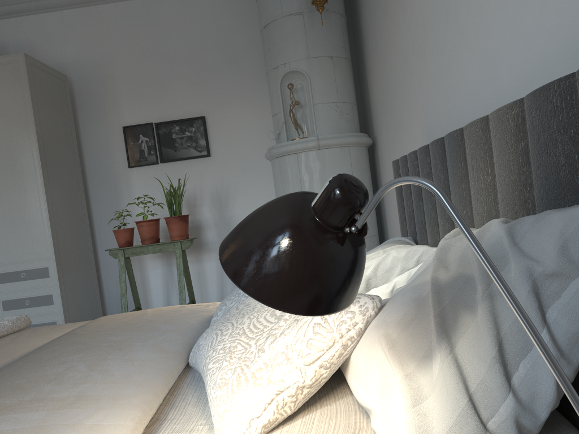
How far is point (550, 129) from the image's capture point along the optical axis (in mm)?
788

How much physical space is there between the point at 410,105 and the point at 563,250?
188 cm

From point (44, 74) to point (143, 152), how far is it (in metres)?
0.90

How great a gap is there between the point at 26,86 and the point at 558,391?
3.66 metres

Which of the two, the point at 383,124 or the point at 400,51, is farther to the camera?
the point at 383,124

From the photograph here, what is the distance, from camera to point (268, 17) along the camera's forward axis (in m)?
3.44

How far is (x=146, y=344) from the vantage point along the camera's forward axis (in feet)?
4.29

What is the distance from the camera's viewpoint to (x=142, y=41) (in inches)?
161

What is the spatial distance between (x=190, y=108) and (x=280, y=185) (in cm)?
118

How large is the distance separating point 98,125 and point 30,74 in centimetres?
76

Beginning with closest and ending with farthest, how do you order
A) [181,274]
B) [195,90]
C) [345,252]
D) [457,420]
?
[345,252], [457,420], [181,274], [195,90]

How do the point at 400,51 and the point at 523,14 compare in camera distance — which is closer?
the point at 523,14

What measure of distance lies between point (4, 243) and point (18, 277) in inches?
9.9

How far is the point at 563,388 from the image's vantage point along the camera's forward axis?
0.35m

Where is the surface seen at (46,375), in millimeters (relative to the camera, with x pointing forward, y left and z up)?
(1121, 543, -334)

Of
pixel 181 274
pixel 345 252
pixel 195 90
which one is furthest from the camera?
pixel 195 90

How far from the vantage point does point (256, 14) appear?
4055mm

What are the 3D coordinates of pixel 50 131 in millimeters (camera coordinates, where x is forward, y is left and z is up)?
(3615, 1722, 684)

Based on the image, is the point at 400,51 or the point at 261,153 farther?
the point at 261,153

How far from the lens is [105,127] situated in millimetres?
4135

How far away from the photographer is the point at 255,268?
476mm

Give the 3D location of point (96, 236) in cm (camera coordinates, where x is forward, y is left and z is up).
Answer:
(418, 161, -9)

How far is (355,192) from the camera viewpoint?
18.0 inches
